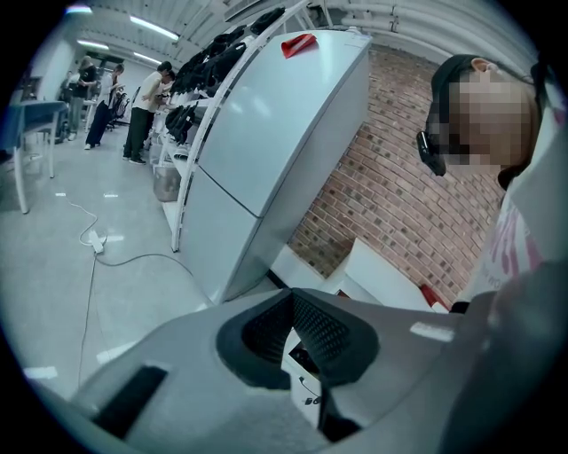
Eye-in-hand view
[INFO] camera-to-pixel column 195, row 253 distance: 68.4 cm.
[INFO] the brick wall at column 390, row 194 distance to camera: 73.1 cm.
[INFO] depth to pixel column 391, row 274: 57.1 cm.
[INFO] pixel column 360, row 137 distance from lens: 78.4 cm.
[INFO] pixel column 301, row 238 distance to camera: 105.5 cm.
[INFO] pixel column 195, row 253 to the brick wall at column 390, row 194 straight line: 126.3 cm.
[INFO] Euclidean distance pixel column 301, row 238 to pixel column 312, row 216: 20.1 cm.
